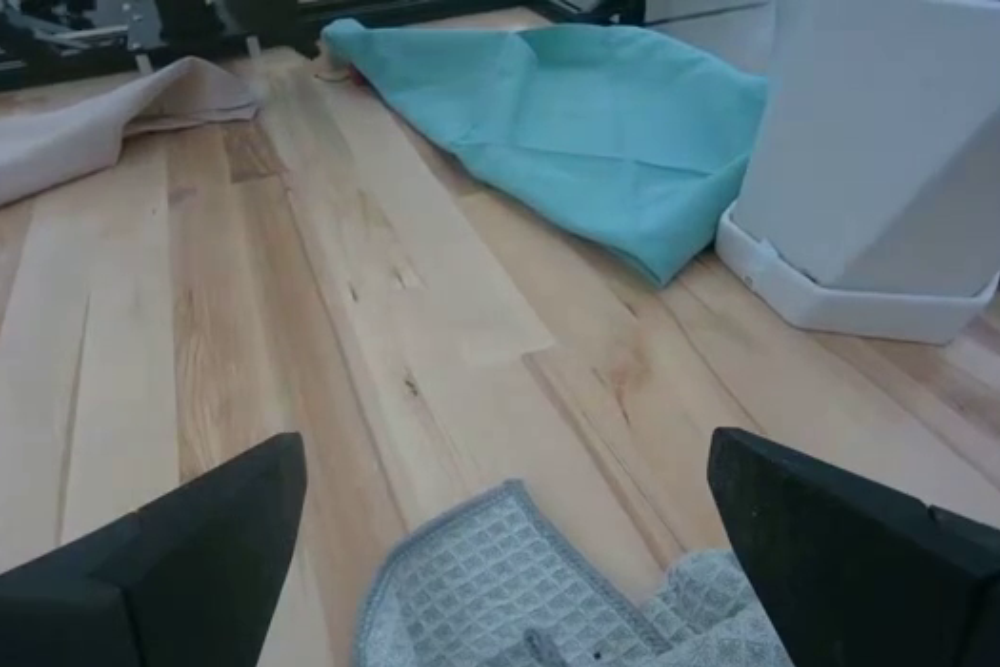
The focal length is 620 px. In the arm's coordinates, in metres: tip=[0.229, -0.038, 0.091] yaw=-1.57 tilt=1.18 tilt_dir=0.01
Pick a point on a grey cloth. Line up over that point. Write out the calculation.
Grey cloth: pixel (492, 608)
Where the gripper would land: (492, 658)
Error right in the image ≈ 0.001 m
Error up in the image ≈ 0.016 m
Image right, in the arm's axes = (cos(yaw), sin(yaw)) = (cos(-1.57), sin(-1.57)) = (0.001, -1.000)
Image up, in the arm's axes = (-sin(yaw), cos(yaw)) = (1.000, 0.001)
Move = error right · image right + error up · image up = 0.001 · (0.001, -1.000) + 0.016 · (1.000, 0.001) = (0.016, -0.001) m
Target = tip + move = (0.229, -0.038) + (0.016, -0.001) = (0.245, -0.039) m
Length of the move = √(0.016² + (-0.001)²) = 0.016 m
Lined up already (within 0.02 m)? 0.016 < 0.02, so yes
